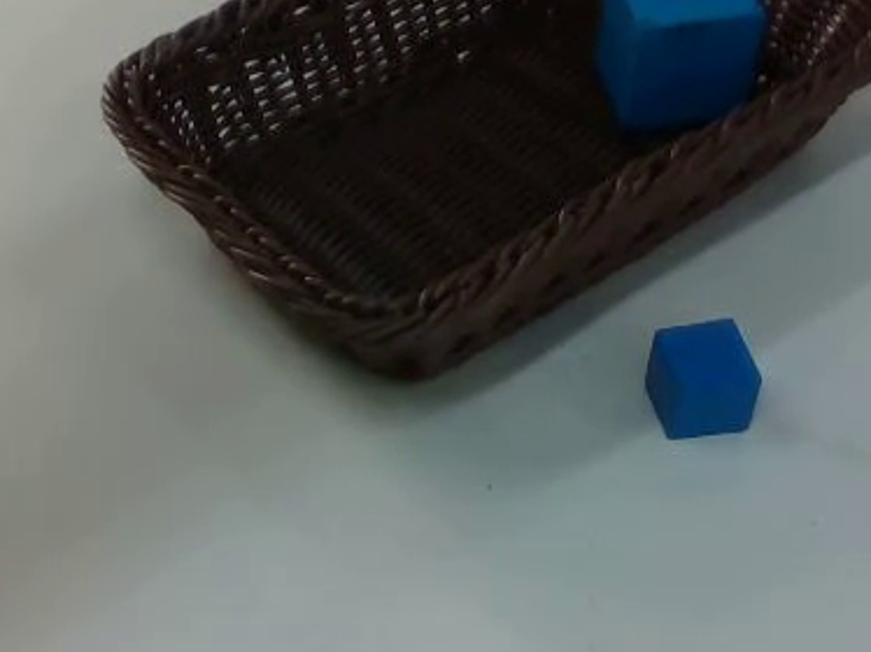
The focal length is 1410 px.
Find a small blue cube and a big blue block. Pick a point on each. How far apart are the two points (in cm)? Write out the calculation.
Small blue cube: pixel (704, 378), depth: about 49.5 cm
Big blue block: pixel (683, 10), depth: about 56.5 cm
Gap across the image: about 14.9 cm
Depth gap = 56.5 - 49.5 = 7.0 cm
Total distance = sqrt(gap across the image^2 + depth gap^2) = sqrt(14.9^2 + 7.0^2) = 16.5 cm
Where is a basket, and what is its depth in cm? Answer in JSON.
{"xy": [387, 133], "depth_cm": 61.8}
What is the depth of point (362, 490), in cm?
50.6
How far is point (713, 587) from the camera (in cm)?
47.0
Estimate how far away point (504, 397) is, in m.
0.531
